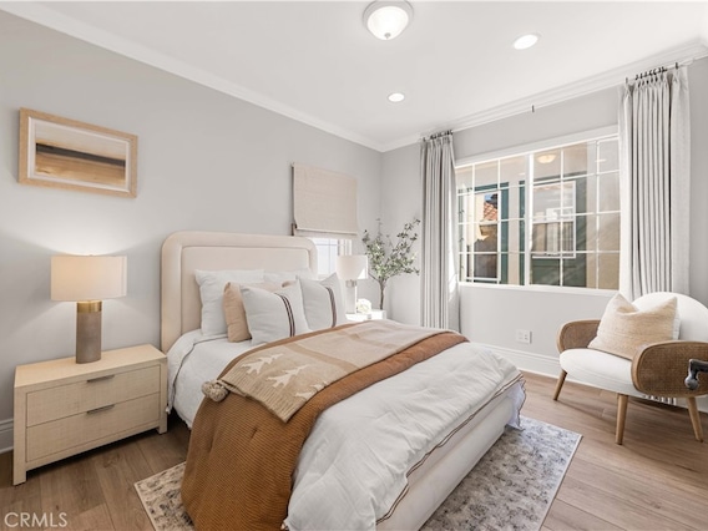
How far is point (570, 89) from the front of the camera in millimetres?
3122

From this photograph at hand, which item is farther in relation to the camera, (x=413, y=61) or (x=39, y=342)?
(x=413, y=61)

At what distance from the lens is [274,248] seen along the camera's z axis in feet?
10.5

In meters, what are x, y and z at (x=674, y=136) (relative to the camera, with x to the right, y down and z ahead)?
(2.46, -0.99, 2.62)

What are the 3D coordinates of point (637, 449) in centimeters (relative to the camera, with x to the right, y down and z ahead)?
(177, 115, 213)

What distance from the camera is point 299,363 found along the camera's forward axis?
1.64m

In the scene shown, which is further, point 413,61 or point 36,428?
point 413,61

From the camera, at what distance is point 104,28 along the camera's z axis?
2.24m

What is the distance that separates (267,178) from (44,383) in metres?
2.31

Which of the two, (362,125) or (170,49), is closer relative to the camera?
(170,49)

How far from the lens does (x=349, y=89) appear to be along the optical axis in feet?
10.1

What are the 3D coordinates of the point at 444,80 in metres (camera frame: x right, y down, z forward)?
(0.79, -1.63, 2.96)

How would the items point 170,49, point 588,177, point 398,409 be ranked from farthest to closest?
point 588,177 > point 170,49 > point 398,409

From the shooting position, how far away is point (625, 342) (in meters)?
2.43

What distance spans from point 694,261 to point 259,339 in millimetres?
3302

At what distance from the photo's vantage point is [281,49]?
249 centimetres

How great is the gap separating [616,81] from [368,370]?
10.8ft

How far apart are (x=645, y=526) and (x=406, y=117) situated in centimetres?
368

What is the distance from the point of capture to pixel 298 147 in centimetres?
358

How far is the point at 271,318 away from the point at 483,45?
2494 mm

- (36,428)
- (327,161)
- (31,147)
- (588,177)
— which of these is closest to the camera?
(36,428)

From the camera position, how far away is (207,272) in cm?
262

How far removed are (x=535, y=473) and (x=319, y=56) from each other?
314 cm
